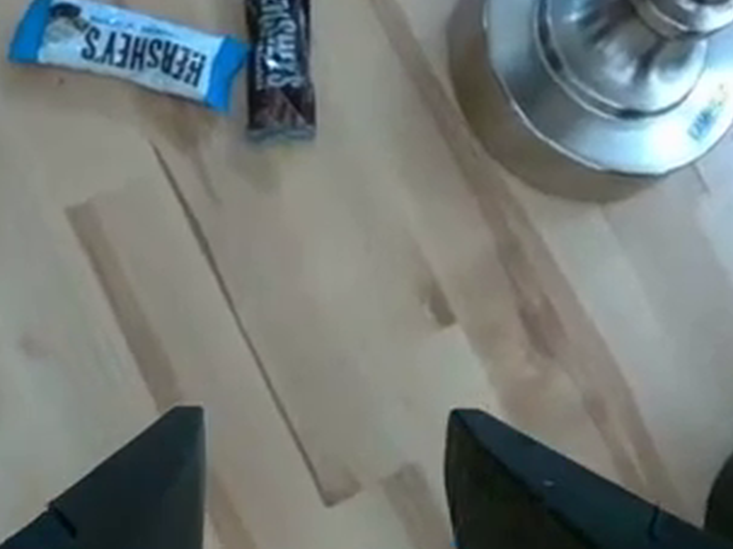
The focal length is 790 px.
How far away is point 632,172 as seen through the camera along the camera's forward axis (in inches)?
13.62

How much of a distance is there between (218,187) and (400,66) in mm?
101

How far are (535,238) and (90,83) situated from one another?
0.204 meters

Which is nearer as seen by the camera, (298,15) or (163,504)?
(163,504)

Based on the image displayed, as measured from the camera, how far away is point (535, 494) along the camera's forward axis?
0.081 metres

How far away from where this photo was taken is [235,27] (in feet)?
1.131

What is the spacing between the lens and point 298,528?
1.012 feet

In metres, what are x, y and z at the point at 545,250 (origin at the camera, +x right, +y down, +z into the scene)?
(0.078, -0.010, 0.365)

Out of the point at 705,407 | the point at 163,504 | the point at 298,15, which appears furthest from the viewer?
the point at 705,407

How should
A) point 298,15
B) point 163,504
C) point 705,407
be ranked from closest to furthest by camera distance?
1. point 163,504
2. point 298,15
3. point 705,407

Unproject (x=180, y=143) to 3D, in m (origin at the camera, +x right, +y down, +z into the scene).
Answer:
(-0.078, -0.055, 0.327)

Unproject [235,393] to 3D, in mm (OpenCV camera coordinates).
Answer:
(-53, 48, 312)

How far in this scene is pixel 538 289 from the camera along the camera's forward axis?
14.17 inches

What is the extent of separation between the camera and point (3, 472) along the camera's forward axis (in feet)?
0.921

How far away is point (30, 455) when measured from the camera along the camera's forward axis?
0.285 metres

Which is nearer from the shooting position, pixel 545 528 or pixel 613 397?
pixel 545 528

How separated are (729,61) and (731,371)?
0.137 meters

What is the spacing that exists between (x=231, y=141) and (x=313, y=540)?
0.552ft

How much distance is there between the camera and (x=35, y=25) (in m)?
0.309

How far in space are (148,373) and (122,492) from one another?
237mm

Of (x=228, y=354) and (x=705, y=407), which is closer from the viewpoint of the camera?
(x=228, y=354)

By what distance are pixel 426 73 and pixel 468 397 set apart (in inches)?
5.74

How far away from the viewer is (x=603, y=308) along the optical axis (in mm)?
367
